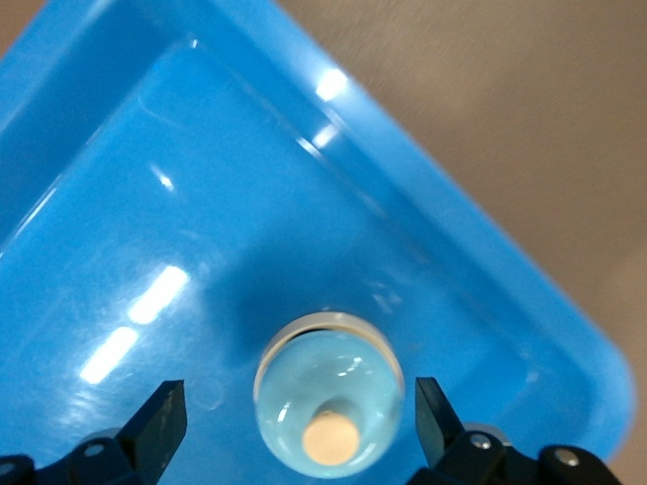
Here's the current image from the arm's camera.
[request] The spot at pixel (x=608, y=418) to the blue bell at (x=329, y=397), how far?
[reply] Roughly 11.3 cm
[request] Depth of the blue bell at (x=329, y=397) from the viewer?
[reply] Roughly 14.8 cm
[request] Say the depth of the spot at pixel (x=500, y=279).
[reply] Roughly 14.7 cm
